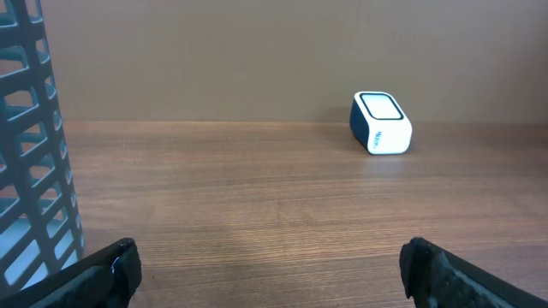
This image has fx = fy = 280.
Query: How much farther forward along the gripper's axis is the grey plastic lattice basket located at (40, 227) than the fingertips?
Result: Approximately 0.071 m.
Query: What lateral correction lines the TCP up with the grey plastic lattice basket?
Result: Something like 0.155 m left.
